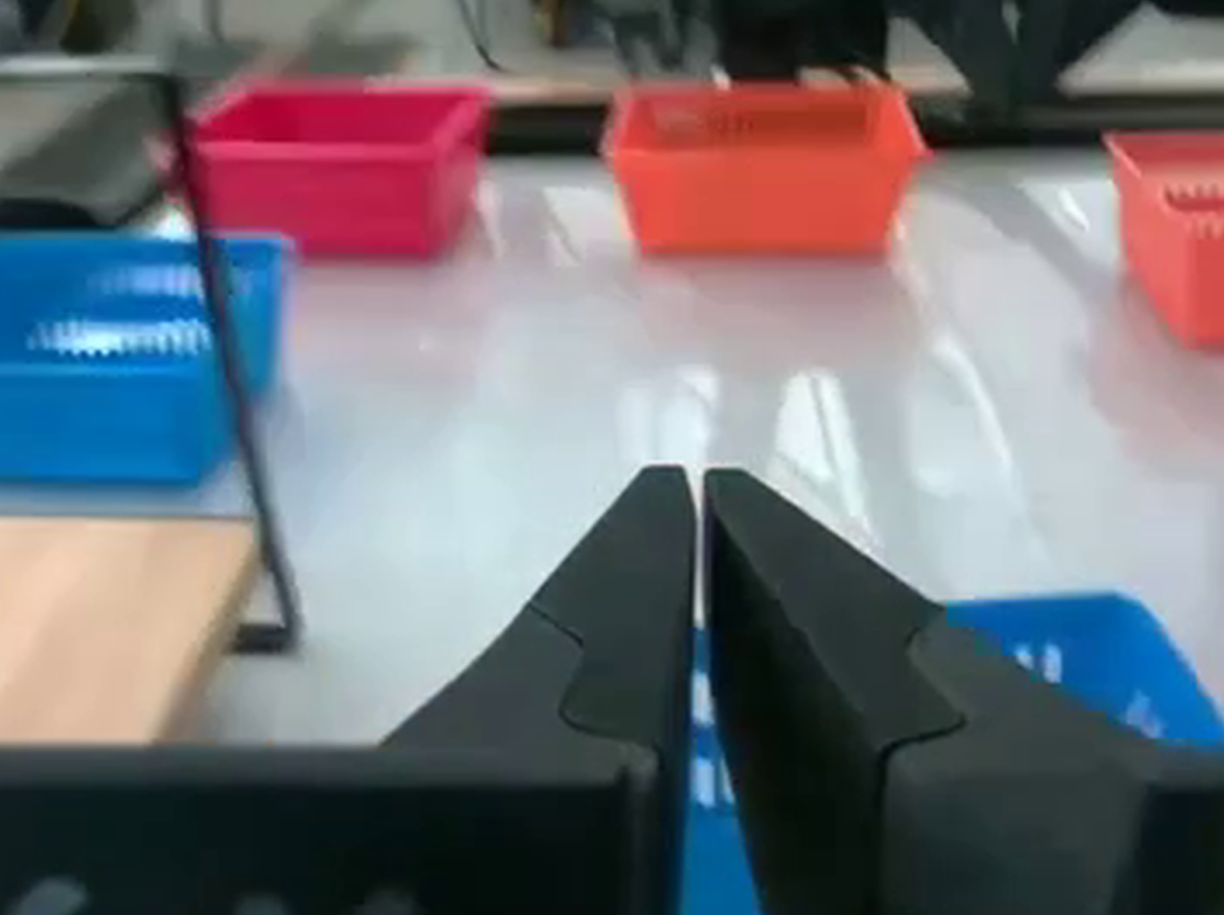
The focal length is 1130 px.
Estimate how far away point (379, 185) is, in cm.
55.3
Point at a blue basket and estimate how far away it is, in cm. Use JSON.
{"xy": [19, 372], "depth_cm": 38.7}
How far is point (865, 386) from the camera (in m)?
0.460
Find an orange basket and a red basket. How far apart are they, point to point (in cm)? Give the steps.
Orange basket: pixel (761, 168), depth: about 53.5 cm
Red basket: pixel (334, 164), depth: about 55.0 cm
Offset in the image plane: about 20.7 cm
Depth offset = 55.0 - 53.5 = 1.5 cm
Total distance = sqrt(offset in the image plane^2 + depth offset^2) = sqrt(20.7^2 + 1.5^2) = 20.8 cm
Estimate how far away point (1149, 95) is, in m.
0.700
